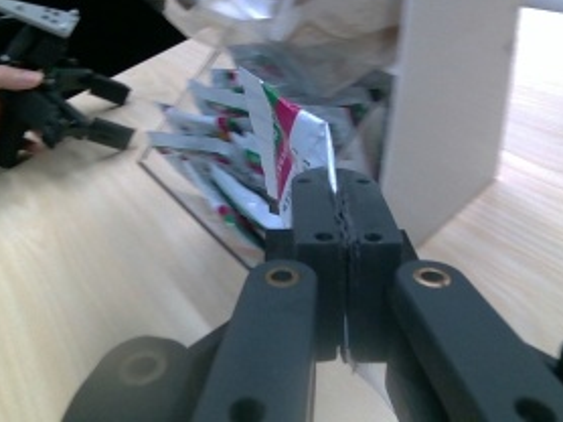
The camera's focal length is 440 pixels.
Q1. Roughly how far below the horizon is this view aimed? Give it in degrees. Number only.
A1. 45

